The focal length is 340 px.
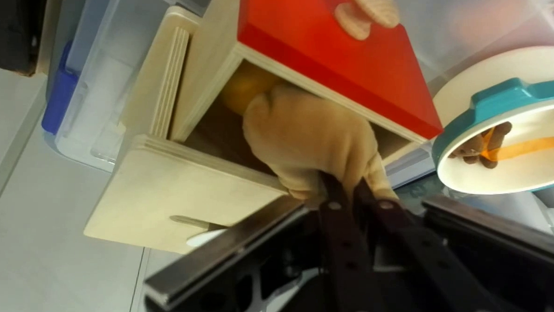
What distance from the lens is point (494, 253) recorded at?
4.04 inches

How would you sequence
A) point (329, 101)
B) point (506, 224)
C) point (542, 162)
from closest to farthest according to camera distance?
1. point (506, 224)
2. point (329, 101)
3. point (542, 162)

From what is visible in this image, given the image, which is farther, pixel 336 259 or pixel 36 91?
pixel 36 91

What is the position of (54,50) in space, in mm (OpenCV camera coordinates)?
(-223, -106, 348)

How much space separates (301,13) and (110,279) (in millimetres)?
1135

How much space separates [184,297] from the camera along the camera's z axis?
0.08m

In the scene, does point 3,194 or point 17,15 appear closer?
point 17,15

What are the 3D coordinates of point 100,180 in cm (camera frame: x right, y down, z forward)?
(-58.9, 8.0, 115.7)

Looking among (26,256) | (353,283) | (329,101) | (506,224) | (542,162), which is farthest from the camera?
(26,256)

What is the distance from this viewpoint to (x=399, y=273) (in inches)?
3.71

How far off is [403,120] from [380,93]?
0.064 ft

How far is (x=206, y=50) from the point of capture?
17.0 cm

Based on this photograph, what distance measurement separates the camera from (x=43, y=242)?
3.199 feet

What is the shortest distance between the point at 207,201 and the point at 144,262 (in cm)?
107.2

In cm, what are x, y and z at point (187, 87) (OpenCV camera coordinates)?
(-4.7, -3.6, 18.2)

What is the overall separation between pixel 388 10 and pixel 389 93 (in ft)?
0.12

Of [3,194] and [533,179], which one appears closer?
[533,179]

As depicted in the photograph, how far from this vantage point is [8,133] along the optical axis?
40.66 inches

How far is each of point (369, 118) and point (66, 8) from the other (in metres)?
0.29

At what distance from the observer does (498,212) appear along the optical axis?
42.4 cm

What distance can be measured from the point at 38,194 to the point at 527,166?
1.17 metres

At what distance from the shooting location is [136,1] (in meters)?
0.23

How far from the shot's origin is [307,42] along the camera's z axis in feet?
0.44
